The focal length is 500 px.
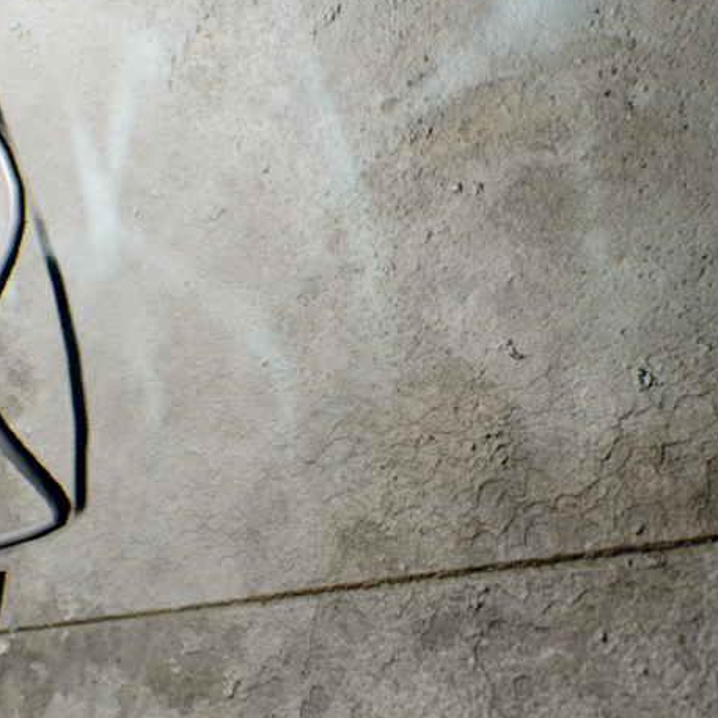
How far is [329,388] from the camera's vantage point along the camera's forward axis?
1.11m

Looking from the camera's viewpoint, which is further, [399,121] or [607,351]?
[399,121]

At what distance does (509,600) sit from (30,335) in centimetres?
158

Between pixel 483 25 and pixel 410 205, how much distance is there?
375mm

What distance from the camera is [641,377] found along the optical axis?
81 cm

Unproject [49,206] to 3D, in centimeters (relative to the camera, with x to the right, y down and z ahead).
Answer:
(-91, -44, 159)

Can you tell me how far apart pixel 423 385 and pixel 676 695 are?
626 millimetres

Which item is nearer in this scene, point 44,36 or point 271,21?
point 271,21

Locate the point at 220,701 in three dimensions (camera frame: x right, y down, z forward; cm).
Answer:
(-27, 67, 97)

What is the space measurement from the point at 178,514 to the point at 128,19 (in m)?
1.25

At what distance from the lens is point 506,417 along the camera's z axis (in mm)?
906

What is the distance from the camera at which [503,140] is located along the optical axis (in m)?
1.01

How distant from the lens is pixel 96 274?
152cm

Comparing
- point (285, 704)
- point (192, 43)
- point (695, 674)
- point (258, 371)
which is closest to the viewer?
point (695, 674)

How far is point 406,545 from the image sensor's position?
0.92 meters

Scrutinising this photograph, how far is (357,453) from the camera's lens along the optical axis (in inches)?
40.9

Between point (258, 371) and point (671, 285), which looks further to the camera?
point (258, 371)

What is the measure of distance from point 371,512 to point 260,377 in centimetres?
44

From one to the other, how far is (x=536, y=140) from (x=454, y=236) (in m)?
0.24

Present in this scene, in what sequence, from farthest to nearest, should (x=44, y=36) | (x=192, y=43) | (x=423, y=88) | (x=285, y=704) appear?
1. (x=44, y=36)
2. (x=192, y=43)
3. (x=423, y=88)
4. (x=285, y=704)

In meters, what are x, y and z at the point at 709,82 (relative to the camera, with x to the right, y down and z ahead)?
(0.61, -0.48, 0.85)

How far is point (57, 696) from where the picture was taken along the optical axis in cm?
119

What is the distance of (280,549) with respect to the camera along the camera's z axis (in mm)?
1055
